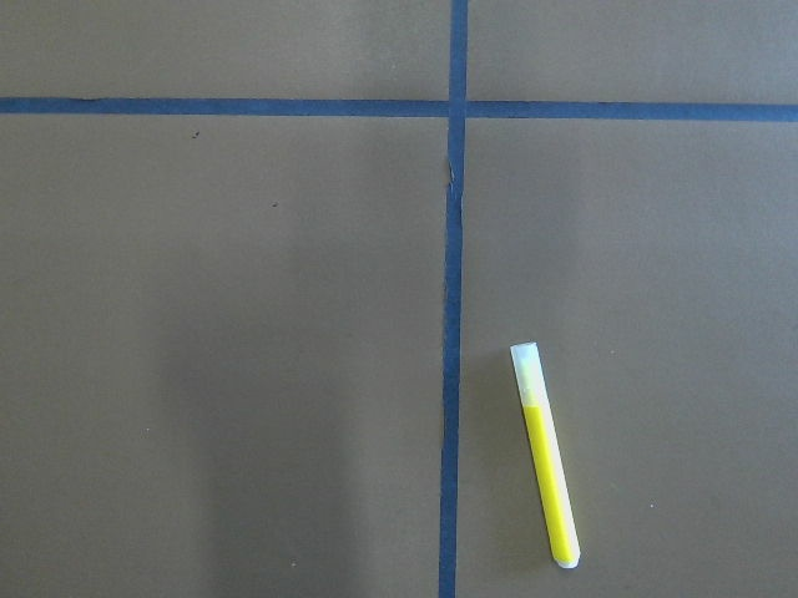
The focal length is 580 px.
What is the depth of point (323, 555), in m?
0.351
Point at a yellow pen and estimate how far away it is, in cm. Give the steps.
Location: (528, 366)
Edges: (523, 345), (569, 567)
Size in pixels = sqrt((569 - 523)^2 + (567 - 345)^2) = 227 px
Physical size ≈ 13.5 cm
Distance = focal length * physical size / size in pixels = 580 * 13.5 / 227 = 34.5 cm
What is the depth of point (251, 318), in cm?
35.3
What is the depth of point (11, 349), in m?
0.356
